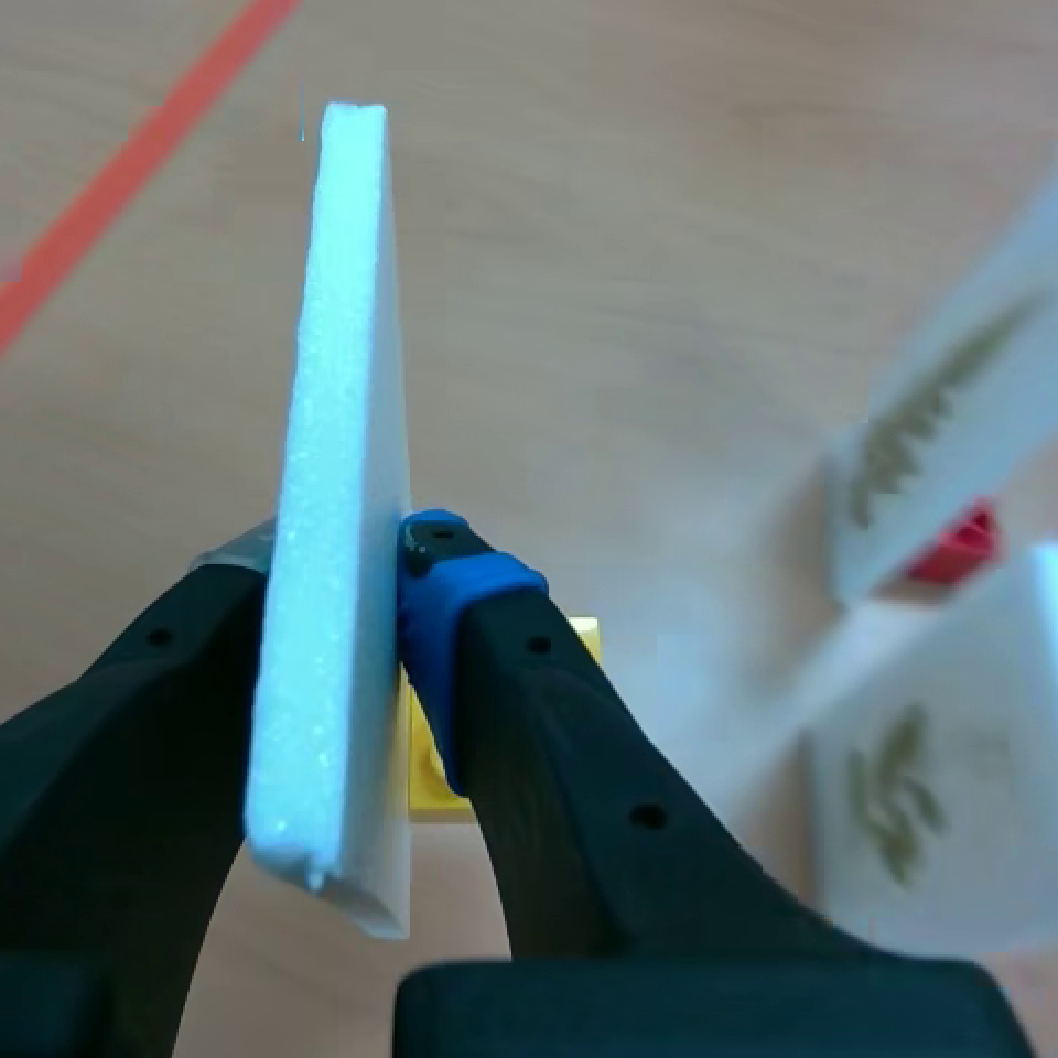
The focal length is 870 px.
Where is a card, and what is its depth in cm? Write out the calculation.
Location: (970, 783)
Edge pixels: (942, 612), (993, 952)
Apparent size = √((993 − 942)² + (952 − 612)²) = 344 px
Real size ≈ 6.4 cm
Distance from the camera = focal length × real size / apparent size = 870 × 6.4 / 344 = 16.2 cm
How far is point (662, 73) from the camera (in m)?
0.380
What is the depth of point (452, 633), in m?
0.101
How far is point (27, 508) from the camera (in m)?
0.264
